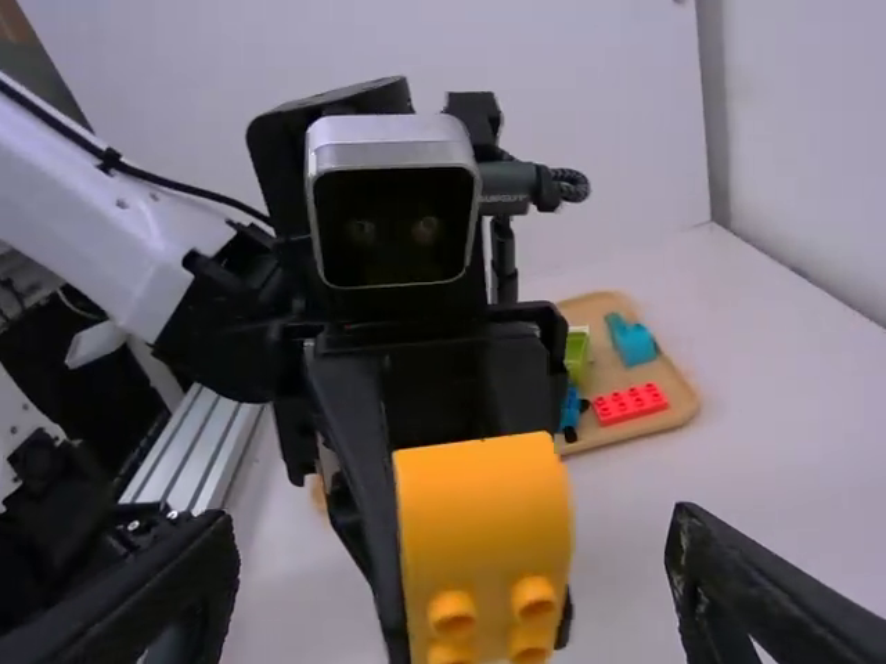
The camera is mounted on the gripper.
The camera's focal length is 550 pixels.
fingertip centering move for the block - 0.7 cm to the right, then 0.0 cm up
the block depth from viewpoint - 9.6 cm
